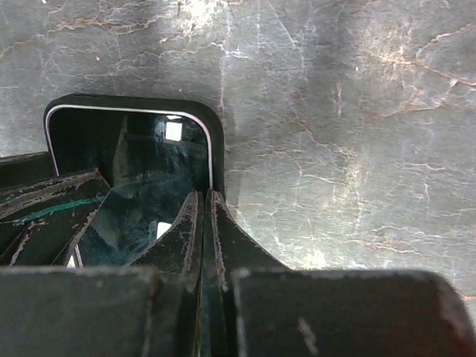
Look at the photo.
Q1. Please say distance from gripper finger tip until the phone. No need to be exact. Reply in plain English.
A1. The Euclidean distance from the gripper fingertips to the phone is 0.03 m.

